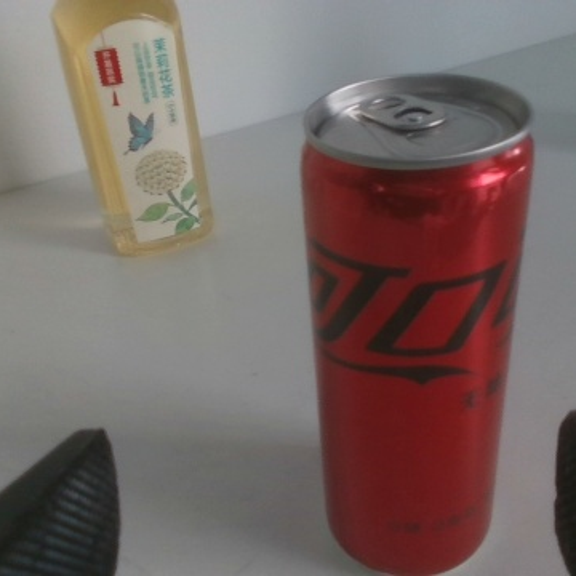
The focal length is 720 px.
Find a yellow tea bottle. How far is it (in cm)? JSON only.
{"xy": [119, 34], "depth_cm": 34.6}
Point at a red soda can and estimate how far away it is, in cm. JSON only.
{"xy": [418, 151], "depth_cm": 15.6}
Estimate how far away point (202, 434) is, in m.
0.289
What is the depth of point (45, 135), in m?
0.502
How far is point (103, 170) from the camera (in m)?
0.383
